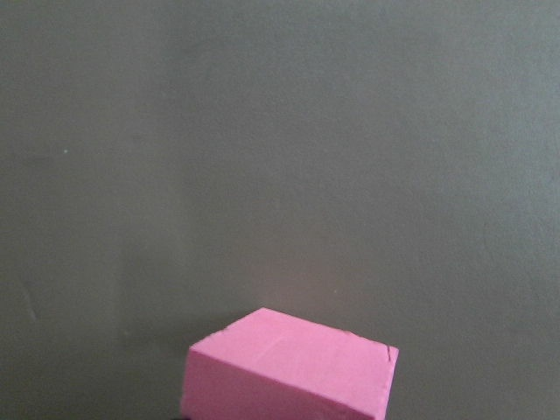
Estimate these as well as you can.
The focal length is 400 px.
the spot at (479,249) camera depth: 7.5 inches.
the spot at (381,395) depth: 4.4 inches.
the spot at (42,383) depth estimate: 7.3 inches.
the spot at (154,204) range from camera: 7.4 inches.
